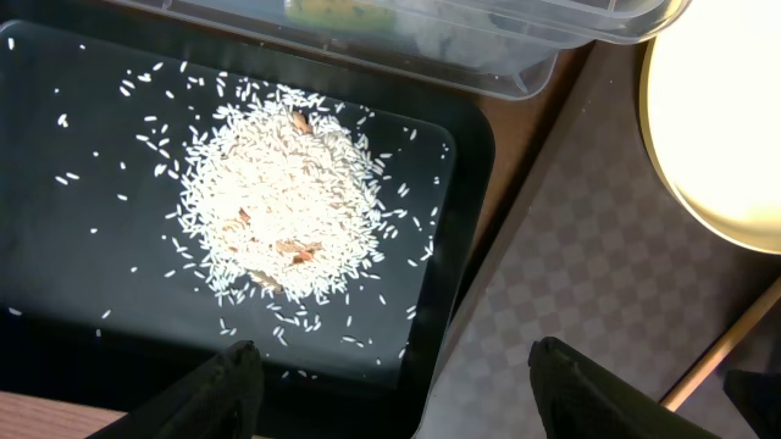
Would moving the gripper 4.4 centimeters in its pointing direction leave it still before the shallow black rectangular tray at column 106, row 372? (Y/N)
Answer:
Y
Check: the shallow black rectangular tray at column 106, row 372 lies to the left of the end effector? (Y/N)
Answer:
Y
